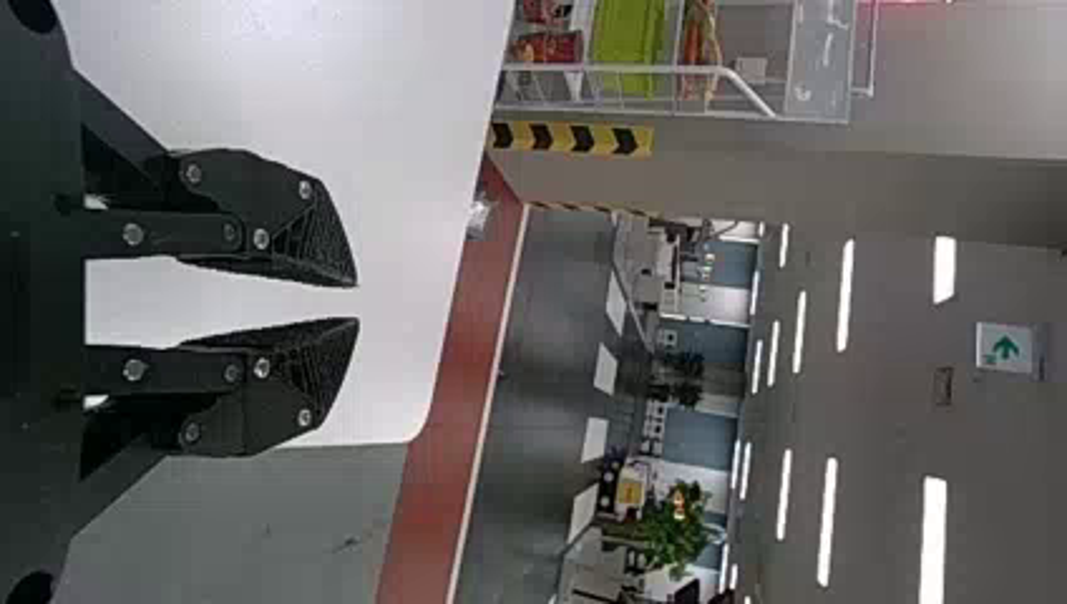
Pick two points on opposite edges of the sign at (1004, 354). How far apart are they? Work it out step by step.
Real span ≈ 22.4 cm
Edge pixels: (1003, 371), (1008, 326)
Span in the image = √((1008 − 1003)² + (371 − 326)²) = 45 px
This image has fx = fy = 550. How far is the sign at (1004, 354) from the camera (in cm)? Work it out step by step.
Distance from the camera = focal length × real span / span in the image = 550 × 22.4 / 45 = 273.8 cm
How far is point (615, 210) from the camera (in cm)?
308.8
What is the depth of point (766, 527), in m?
8.225
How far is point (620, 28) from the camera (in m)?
1.714
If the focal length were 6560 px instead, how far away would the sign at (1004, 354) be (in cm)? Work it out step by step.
Distance from the camera = focal length × real span / span in the image = 6560 × 22.4 / 45 = 3265.4 cm
